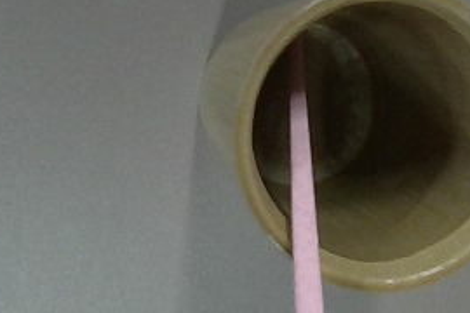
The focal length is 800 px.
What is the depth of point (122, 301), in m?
0.34
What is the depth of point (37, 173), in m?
0.33
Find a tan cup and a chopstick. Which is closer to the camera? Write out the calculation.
Tan cup: pixel (382, 133), depth ≈ 31.2 cm
Chopstick: pixel (305, 301), depth ≈ 17.6 cm
Compare the depths: 17.6 < 31.2
Closer to the camera: chopstick
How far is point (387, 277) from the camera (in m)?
0.22
